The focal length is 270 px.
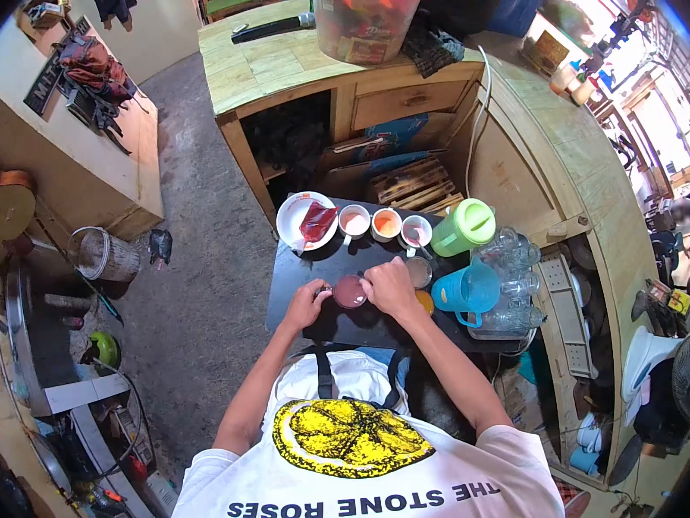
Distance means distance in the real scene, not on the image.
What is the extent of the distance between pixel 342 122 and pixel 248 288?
1.03 m

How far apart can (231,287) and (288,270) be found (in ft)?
2.69

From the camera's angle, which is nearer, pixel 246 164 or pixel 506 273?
pixel 246 164

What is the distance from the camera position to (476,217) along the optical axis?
0.55 m

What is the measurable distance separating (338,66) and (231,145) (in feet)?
1.05

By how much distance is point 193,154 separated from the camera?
1.51 metres

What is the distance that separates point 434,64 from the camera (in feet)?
1.72

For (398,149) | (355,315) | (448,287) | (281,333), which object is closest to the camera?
(281,333)

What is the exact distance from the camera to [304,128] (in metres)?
0.66

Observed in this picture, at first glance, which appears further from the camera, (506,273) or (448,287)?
(506,273)

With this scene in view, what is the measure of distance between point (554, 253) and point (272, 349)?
889 millimetres

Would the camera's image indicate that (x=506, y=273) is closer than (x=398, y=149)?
Yes

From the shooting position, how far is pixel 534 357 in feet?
3.67

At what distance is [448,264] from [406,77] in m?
0.54

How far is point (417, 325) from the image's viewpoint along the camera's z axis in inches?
17.22

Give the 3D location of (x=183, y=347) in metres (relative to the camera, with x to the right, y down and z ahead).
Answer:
(-0.923, 0.504, 1.255)

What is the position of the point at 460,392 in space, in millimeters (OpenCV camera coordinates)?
(200, 228, 384)

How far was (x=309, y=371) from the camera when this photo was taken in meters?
0.46

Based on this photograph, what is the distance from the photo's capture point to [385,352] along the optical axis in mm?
658

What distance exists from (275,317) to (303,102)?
56.1cm

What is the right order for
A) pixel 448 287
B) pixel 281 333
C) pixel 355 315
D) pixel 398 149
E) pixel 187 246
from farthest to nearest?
1. pixel 187 246
2. pixel 398 149
3. pixel 355 315
4. pixel 448 287
5. pixel 281 333

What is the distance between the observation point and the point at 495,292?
54.0 cm

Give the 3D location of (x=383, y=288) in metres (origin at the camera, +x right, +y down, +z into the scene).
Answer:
(0.069, 0.051, 0.466)
